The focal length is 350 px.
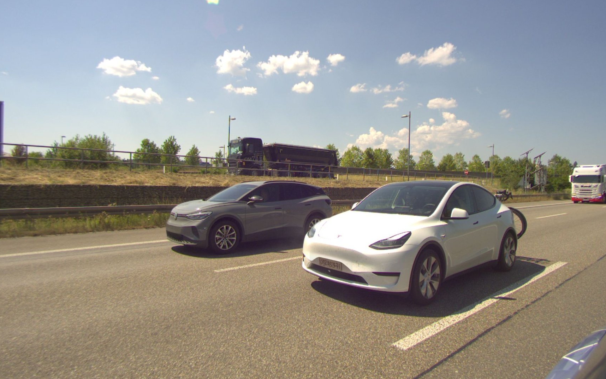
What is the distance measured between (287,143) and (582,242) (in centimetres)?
2458

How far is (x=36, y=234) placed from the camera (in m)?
9.91

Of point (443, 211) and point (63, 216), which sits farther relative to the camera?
point (63, 216)

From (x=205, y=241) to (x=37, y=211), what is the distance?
6415mm

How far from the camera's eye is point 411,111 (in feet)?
108

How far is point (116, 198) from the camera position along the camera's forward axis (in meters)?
14.3

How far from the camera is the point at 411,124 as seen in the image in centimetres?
3280

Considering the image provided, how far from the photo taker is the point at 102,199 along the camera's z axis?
14.0 metres

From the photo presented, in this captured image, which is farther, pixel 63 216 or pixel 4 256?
pixel 63 216

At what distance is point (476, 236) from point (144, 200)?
1350 centimetres

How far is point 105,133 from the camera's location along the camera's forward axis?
139 ft

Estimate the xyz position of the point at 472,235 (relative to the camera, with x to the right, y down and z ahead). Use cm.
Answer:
(259, 68, 544)

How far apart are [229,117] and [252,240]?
29124 millimetres

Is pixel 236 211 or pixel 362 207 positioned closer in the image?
pixel 362 207

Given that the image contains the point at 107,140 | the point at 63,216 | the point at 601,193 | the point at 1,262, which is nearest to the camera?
the point at 1,262

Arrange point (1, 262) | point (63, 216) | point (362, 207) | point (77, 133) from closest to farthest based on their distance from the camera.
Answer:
point (362, 207)
point (1, 262)
point (63, 216)
point (77, 133)

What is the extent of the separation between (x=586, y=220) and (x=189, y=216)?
17.5m

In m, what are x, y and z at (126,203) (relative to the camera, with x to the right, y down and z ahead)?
(-7.44, 0.56, 14.58)

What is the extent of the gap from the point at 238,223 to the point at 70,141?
42.0m

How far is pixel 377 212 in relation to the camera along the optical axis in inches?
219

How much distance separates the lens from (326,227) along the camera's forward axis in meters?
5.63

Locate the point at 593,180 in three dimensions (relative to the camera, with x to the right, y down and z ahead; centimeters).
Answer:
(2866, -87, 3542)

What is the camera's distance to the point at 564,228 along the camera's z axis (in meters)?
12.9
